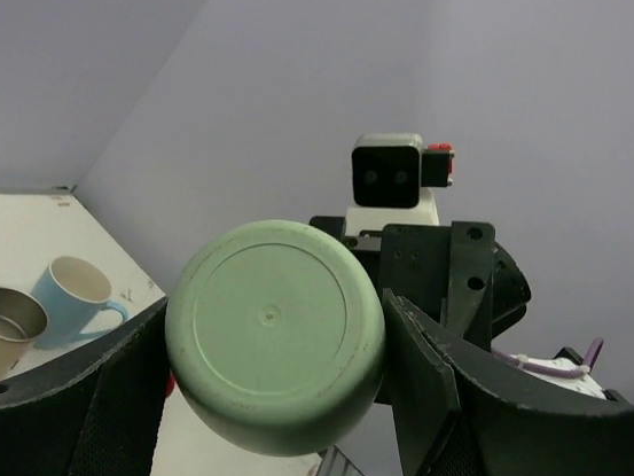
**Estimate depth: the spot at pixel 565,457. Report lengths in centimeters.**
Approximately 5 cm.

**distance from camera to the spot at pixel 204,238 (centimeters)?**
It's roughly 88 cm from the lens.

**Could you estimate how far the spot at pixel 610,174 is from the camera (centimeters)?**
Close to 70 cm.

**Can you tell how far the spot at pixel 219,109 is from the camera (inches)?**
It's about 34 in away.

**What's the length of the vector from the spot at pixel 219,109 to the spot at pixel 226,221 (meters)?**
0.21 m

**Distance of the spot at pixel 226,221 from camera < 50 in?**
Yes.

